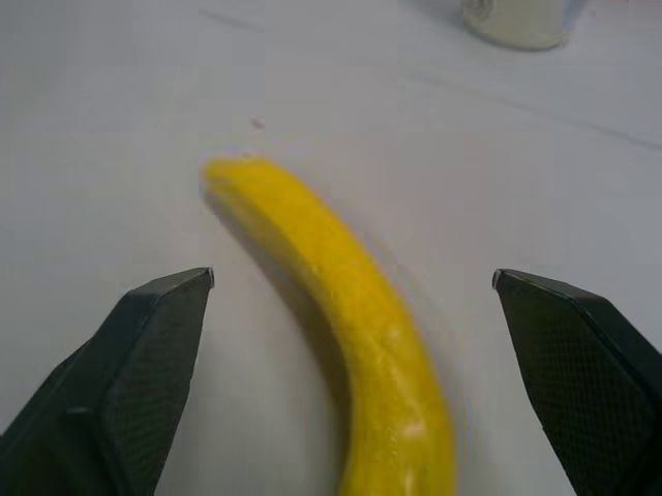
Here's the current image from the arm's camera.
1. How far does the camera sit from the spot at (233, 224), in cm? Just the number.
16.2
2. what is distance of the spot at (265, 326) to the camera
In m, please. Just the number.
0.138
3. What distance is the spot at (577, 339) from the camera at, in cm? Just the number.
7.0
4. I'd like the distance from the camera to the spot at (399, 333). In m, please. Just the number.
0.113
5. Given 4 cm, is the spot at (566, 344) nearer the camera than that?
Nope
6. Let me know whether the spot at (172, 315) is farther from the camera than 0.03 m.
Yep
